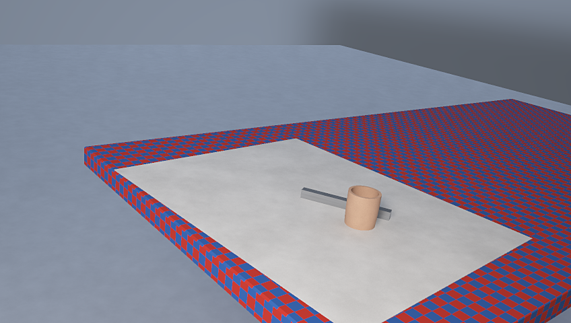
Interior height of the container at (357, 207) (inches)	1.3
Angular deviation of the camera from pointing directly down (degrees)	70
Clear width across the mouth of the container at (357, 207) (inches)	1.3
